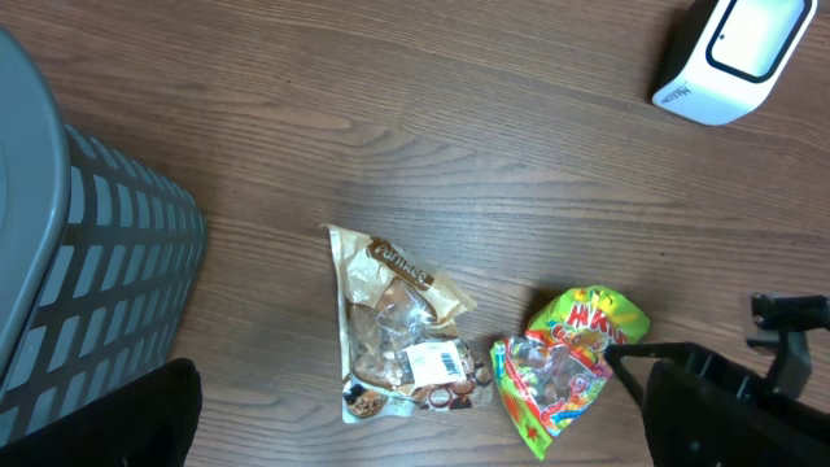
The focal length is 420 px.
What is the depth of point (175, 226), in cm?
31.3
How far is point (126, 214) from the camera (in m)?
0.236
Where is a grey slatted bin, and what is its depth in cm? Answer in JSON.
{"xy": [101, 225], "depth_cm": 21.0}
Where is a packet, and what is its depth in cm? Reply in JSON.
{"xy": [551, 369], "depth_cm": 40.2}
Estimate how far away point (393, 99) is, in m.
0.431
